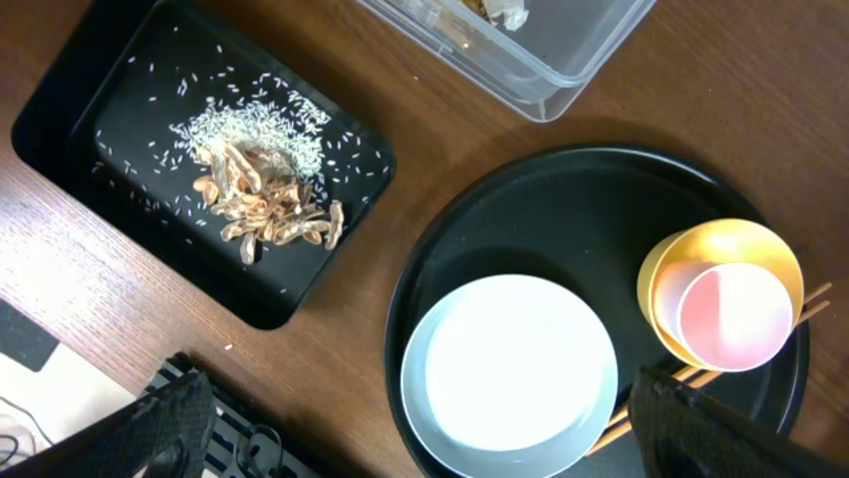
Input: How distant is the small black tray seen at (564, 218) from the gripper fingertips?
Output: That's about 31.7 centimetres.
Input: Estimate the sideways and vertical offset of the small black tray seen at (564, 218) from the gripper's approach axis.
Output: The gripper should go 12.2 centimetres right and 7.9 centimetres down.
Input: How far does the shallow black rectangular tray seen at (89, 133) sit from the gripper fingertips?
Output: Something like 43.4 centimetres.
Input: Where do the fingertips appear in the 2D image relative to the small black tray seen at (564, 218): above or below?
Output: In the 2D image, the fingertips are below the small black tray seen at (564, 218).
